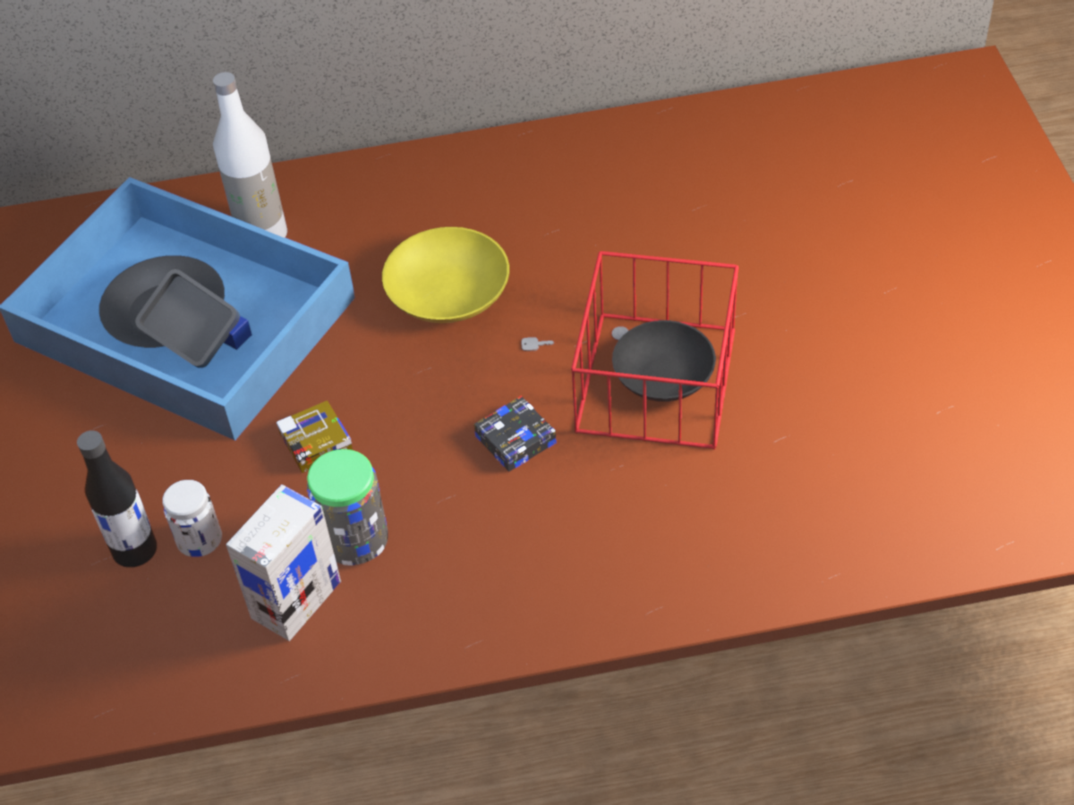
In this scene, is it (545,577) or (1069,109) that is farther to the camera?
(1069,109)

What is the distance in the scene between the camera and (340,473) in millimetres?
2105

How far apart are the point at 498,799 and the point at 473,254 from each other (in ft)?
3.211

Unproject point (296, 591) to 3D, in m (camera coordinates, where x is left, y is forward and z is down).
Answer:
(0.296, 2.082, 0.233)

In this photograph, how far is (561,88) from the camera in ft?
9.040

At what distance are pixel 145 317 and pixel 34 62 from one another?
45.1 cm

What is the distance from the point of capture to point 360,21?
258.3cm

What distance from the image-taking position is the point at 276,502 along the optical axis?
6.734 feet

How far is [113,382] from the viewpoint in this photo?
7.863 ft

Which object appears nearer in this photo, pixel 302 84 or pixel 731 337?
pixel 731 337

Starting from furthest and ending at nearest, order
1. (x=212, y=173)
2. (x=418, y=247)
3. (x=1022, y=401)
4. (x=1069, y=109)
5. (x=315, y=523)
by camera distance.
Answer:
(x=1069, y=109) → (x=212, y=173) → (x=418, y=247) → (x=1022, y=401) → (x=315, y=523)

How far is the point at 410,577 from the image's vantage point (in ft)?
7.127

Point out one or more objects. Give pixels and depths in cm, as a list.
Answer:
- bottle (115, 504): 210.2 cm
- jar (191, 518): 214.4 cm

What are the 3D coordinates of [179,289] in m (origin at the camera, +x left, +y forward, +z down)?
(0.511, 2.418, -0.162)

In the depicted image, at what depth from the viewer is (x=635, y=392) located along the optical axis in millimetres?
2300

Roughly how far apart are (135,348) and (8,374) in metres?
0.183

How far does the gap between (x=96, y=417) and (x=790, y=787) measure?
132.9 cm

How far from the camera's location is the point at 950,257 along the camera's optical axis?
2.480 metres
